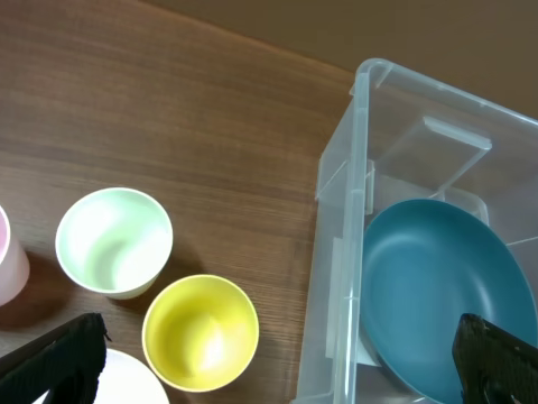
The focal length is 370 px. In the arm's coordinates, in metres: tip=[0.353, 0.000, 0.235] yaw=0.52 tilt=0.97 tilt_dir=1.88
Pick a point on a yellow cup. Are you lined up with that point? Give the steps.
Yellow cup: at (200, 330)
Going straight down, the gripper lands at: (198, 370)
Error right in the image: about -0.001 m
Error up in the image: about 0.032 m
Image right, in the arm's axes = (cos(yaw), sin(yaw)) = (cos(0.52), sin(0.52)) = (0.868, 0.497)
Image up, in the arm's axes = (-sin(yaw), cos(yaw)) = (-0.497, 0.868)
Move = error right * image right + error up * image up = -0.001 * (0.868, 0.497) + 0.032 * (-0.497, 0.868) = (-0.017, 0.027) m
New position = tip + move = (0.353, 0.000) + (-0.017, 0.027) = (0.336, 0.027) m
Length of the move = sqrt((-0.017)^2 + 0.027^2) = 0.032 m
Lined up (within 0.02 m)? 0.032 >= 0.02, so no
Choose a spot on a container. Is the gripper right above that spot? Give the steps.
Container: at (427, 141)
Going straight down, the gripper lands at: (198, 370)
Error right in the image: about 0.219 m
Error up in the image: about 0.233 m
Image right, in the arm's axes = (cos(yaw), sin(yaw)) = (cos(0.52), sin(0.52)) = (0.868, 0.497)
Image up, in the arm's axes = (-sin(yaw), cos(yaw)) = (-0.497, 0.868)
Move = error right * image right + error up * image up = 0.219 * (0.868, 0.497) + 0.233 * (-0.497, 0.868) = (0.074, 0.311) m
New position = tip + move = (0.353, 0.000) + (0.074, 0.311) = (0.427, 0.311) m
Length of the move = sqrt(0.074^2 + 0.311^2) = 0.320 m
Lined up (within 0.02 m)? 0.320 >= 0.02, so no
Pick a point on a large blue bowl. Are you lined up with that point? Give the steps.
Large blue bowl: at (442, 269)
Going straight down, the gripper lands at: (198, 370)
Error right in the image: about 0.250 m
Error up in the image: about 0.105 m
Image right, in the arm's axes = (cos(yaw), sin(yaw)) = (cos(0.52), sin(0.52)) = (0.868, 0.497)
Image up, in the arm's axes = (-sin(yaw), cos(yaw)) = (-0.497, 0.868)
Move = error right * image right + error up * image up = 0.250 * (0.868, 0.497) + 0.105 * (-0.497, 0.868) = (0.165, 0.215) m
New position = tip + move = (0.353, 0.000) + (0.165, 0.215) = (0.518, 0.215) m
Length of the move = sqrt(0.165^2 + 0.215^2) = 0.271 m
Lined up (within 0.02 m)? 0.271 >= 0.02, so no
